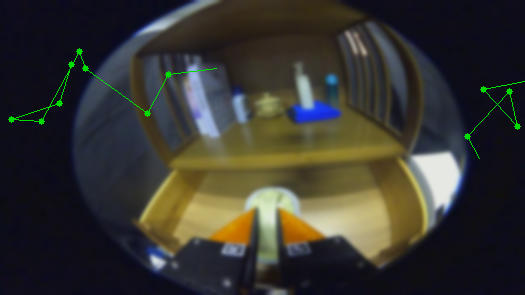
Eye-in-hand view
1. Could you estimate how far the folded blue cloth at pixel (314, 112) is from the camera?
The folded blue cloth at pixel (314, 112) appears at a camera distance of 13.0 inches.
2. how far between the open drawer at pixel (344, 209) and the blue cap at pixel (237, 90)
The segment joining the open drawer at pixel (344, 209) and the blue cap at pixel (237, 90) has a length of 17.1 inches.
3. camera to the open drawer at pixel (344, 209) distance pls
The camera sees the open drawer at pixel (344, 209) at a depth of 8.4 inches.
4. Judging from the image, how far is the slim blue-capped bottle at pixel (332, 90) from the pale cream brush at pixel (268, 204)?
Taking depth into account, the slim blue-capped bottle at pixel (332, 90) and the pale cream brush at pixel (268, 204) are 15.6 inches apart.
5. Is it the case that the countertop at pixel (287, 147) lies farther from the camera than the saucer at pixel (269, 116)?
No
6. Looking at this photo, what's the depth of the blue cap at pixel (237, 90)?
The camera sees the blue cap at pixel (237, 90) at a depth of 13.5 inches.
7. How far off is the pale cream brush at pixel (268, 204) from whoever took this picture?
The pale cream brush at pixel (268, 204) appears at a camera distance of 5.4 inches.
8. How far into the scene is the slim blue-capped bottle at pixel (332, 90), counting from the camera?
From the viewpoint of this photo, the slim blue-capped bottle at pixel (332, 90) is 12.9 inches away.
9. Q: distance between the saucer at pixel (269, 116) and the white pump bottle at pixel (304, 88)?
From the saucer at pixel (269, 116) to the white pump bottle at pixel (304, 88) it is 5.9 inches.
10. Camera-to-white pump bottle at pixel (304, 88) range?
Seen from the camera, the white pump bottle at pixel (304, 88) lies at a depth of 13.8 inches.
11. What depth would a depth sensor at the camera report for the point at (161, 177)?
Seen from the camera, the point at (161, 177) lies at a depth of 10.3 inches.
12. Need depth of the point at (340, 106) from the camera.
From the viewpoint of this photo, the point at (340, 106) is 16.7 inches away.
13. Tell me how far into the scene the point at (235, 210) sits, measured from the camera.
In camera coordinates, the point at (235, 210) has a depth of 10.5 inches.
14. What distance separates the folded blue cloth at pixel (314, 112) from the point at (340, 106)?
The distance of the folded blue cloth at pixel (314, 112) from the point at (340, 106) is about 7.6 inches.
